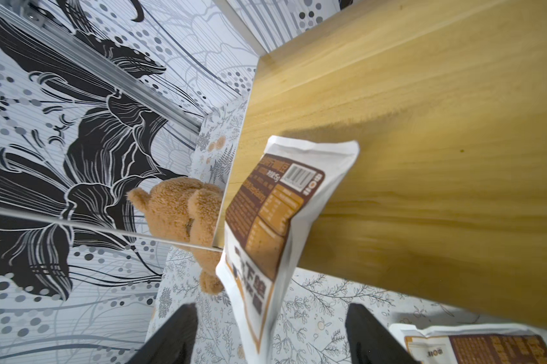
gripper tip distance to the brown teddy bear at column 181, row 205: 320 mm
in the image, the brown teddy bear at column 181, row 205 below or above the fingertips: above
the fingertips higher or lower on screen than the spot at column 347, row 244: lower
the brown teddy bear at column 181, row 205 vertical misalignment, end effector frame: down: 97 mm
